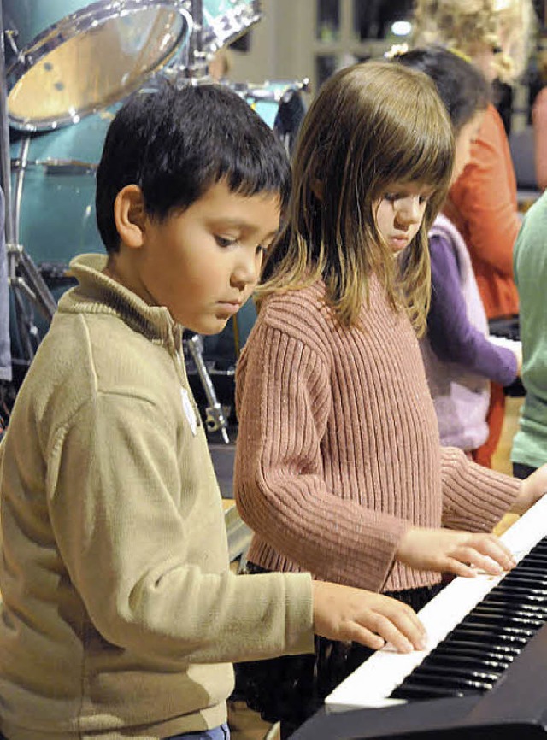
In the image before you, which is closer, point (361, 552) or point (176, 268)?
point (176, 268)

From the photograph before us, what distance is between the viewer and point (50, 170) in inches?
144

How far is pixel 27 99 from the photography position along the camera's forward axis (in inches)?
143

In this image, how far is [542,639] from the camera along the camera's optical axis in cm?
115

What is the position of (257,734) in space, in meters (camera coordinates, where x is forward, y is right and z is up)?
(2.55, -0.03, -0.75)

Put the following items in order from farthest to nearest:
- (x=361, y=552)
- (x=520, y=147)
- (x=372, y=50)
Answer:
(x=372, y=50) → (x=520, y=147) → (x=361, y=552)

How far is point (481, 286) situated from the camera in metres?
3.16

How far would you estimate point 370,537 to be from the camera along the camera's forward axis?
4.54ft

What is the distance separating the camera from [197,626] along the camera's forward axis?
3.45 ft

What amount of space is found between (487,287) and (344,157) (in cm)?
169

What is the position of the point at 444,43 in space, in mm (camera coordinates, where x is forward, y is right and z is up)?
(3373, 464, 884)

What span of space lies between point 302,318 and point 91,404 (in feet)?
1.58

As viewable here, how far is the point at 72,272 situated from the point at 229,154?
20 centimetres

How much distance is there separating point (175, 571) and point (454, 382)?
1.49 metres

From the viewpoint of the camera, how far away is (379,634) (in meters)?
1.11

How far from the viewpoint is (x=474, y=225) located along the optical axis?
10.0ft

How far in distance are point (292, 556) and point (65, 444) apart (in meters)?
0.46

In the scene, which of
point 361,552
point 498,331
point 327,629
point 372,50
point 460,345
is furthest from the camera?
point 372,50

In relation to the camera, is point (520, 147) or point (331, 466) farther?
point (520, 147)

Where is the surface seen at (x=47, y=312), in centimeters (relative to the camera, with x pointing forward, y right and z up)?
(339, -61, 16)

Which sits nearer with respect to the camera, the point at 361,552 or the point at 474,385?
the point at 361,552

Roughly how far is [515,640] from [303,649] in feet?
0.70

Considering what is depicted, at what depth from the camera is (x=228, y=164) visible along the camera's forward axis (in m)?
1.13
